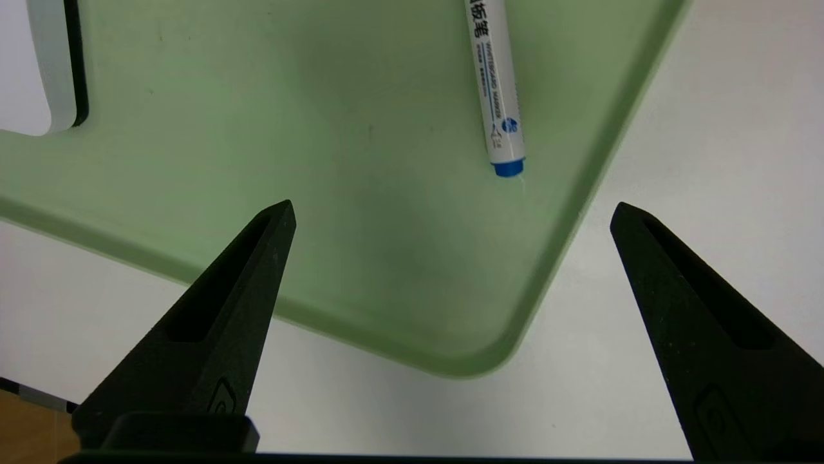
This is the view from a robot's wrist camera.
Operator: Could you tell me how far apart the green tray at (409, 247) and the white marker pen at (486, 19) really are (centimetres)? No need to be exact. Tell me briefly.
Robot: About 11 cm, straight-line.
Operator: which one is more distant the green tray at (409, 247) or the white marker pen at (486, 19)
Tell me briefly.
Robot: The green tray is farther.
